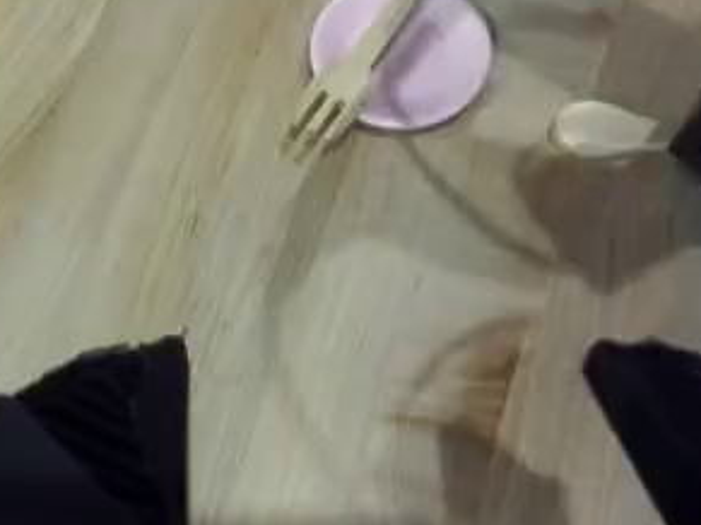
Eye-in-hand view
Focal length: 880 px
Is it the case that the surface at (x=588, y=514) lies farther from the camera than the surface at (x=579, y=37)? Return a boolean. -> false
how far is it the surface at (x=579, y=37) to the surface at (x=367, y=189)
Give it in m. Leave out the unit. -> 0.122
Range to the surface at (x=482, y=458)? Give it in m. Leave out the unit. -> 0.357
